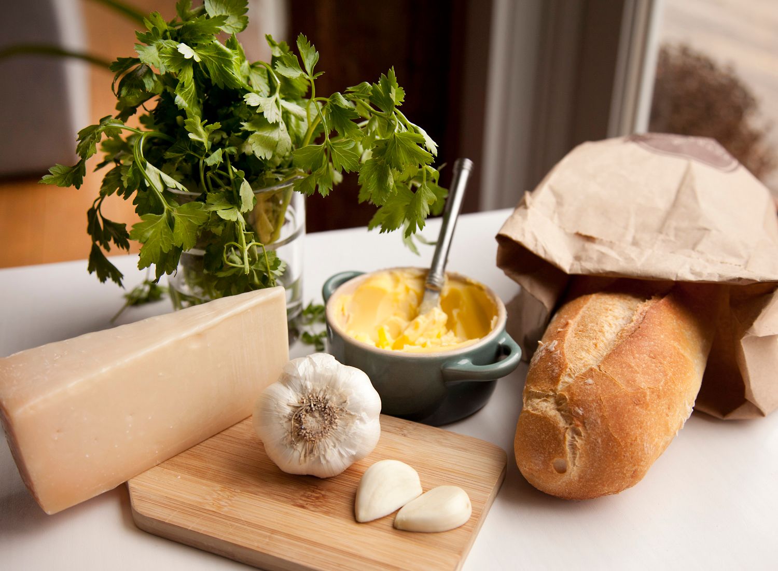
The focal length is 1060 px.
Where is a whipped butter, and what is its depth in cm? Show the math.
Pixel: (402, 318)
Endpoints: (335, 309), (496, 317)
Size in pixels = √((496 - 335)² + (317 - 309)²) = 161 px
True size ≈ 9.2 cm
Distance from the camera = focal length · true size / size in pixels = 1060 · 9.2 / 161 = 60.6 cm
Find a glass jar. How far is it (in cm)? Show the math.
Pixel: (269, 230)
Endpoints: (171, 294), (303, 218)
Size in pixels = √((303 - 171)² + (294 - 218)²) = 152 px
True size ≈ 8.9 cm
Distance from the camera = focal length · true size / size in pixels = 1060 · 8.9 / 152 = 62.1 cm
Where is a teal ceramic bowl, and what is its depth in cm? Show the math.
Pixel: (425, 371)
Endpoints: (327, 335), (495, 385)
Size in pixels = √((495 - 327)² + (385 - 335)²) = 175 px
True size ≈ 9.4 cm
Distance from the camera = focal length · true size / size in pixels = 1060 · 9.4 / 175 = 56.9 cm
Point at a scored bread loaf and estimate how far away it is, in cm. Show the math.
Pixel: (612, 384)
Endpoints: (541, 489), (679, 284)
Size in pixels = √((679 - 541)² + (489 - 284)²) = 247 px
True size ≈ 12.4 cm
Distance from the camera = focal length · true size / size in pixels = 1060 · 12.4 / 247 = 53.2 cm
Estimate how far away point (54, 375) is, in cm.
50.1
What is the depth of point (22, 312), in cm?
68.9
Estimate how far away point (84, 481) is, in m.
0.516
